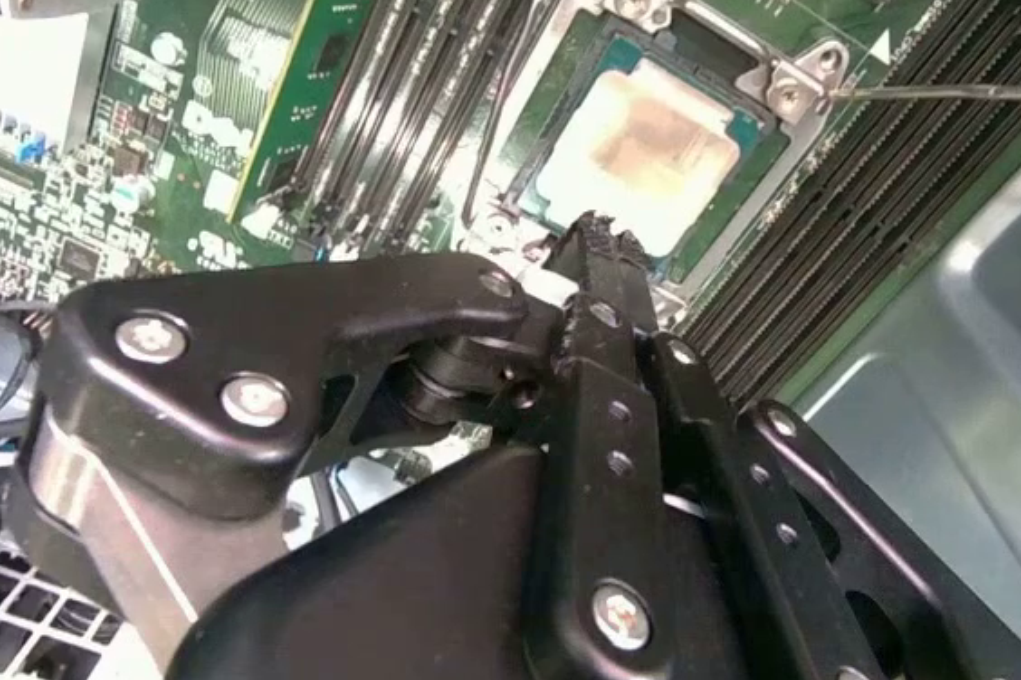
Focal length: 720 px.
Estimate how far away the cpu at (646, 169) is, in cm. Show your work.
True size: about 4.3 cm
Edge pixels: (568, 121), (705, 205)
Size in pixels = sqrt((705 - 568)^2 + (205 - 121)^2) = 161 px
Depth = focal length * true size / size in pixels = 720 * 4.3 / 161 = 19.2 cm
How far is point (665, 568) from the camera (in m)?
0.070
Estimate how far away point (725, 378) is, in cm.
22.9
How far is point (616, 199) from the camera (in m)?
0.193
